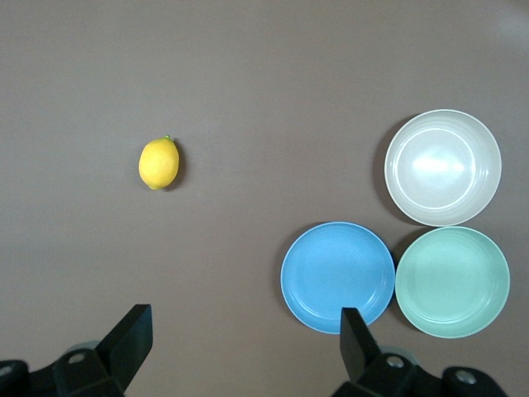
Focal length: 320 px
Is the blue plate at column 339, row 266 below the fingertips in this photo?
nope
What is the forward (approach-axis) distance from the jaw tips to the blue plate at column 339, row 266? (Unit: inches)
15.7 in
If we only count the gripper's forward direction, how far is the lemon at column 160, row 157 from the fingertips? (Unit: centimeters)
35.4 cm
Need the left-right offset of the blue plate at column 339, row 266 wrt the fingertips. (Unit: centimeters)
13.8 cm to the right
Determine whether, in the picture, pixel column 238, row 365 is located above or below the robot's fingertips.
below
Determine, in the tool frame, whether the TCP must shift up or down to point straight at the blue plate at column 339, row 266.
down
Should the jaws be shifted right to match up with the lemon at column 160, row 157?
nope
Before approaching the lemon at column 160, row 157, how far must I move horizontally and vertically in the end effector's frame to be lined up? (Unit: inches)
6.3 in to the left, then 4.0 in up
